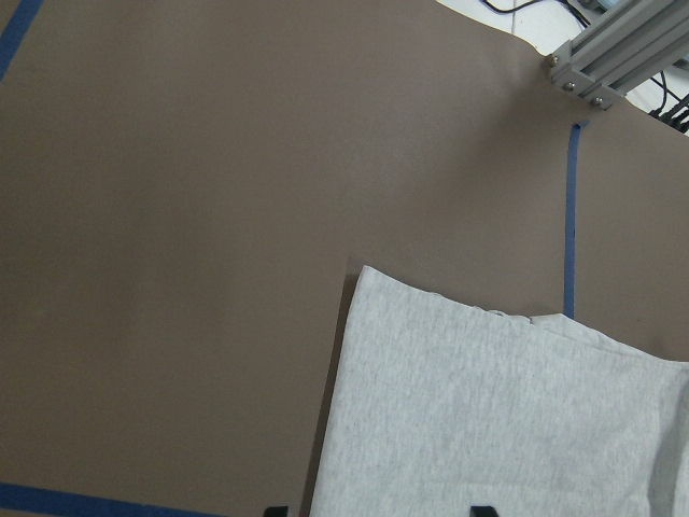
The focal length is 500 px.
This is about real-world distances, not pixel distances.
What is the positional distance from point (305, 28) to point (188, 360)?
24.1 centimetres

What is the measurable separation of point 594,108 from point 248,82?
31.8 cm

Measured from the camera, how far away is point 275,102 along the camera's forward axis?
329 millimetres

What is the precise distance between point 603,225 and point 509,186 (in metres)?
0.097

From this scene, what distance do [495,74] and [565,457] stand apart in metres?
0.300

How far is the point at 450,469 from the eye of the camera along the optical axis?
304 mm

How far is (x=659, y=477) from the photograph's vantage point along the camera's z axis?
0.365 metres

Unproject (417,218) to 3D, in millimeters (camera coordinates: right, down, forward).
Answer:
(50, -30, 346)

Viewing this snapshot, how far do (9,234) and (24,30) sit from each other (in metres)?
0.121

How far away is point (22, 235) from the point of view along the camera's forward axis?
25.1 cm

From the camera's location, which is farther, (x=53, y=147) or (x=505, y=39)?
(x=505, y=39)

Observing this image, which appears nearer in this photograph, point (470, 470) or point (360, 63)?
point (470, 470)

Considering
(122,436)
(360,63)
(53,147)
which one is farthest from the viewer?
(360,63)

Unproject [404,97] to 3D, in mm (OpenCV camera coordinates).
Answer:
(44, -122, 372)

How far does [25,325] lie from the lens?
24.1cm

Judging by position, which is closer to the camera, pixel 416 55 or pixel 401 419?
pixel 401 419

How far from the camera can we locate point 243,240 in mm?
294

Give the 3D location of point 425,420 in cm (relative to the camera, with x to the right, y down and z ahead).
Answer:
(5.0, 9.8, 30.8)

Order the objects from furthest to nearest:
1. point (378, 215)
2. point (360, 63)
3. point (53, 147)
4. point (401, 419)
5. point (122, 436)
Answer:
1. point (360, 63)
2. point (378, 215)
3. point (401, 419)
4. point (53, 147)
5. point (122, 436)

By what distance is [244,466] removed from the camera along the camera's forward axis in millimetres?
261

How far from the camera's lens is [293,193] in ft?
1.035

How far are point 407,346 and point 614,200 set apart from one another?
248 mm

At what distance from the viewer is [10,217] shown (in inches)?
9.88
